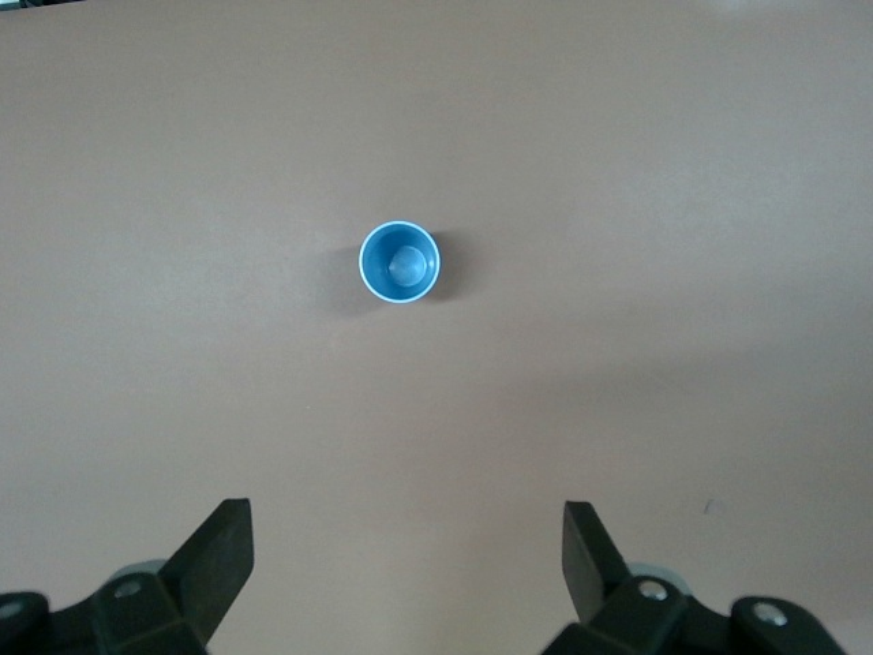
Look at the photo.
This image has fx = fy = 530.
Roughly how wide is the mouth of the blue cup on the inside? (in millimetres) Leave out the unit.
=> 70
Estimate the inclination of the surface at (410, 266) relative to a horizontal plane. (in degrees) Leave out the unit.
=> 13
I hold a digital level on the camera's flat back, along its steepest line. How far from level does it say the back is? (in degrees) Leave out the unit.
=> 4
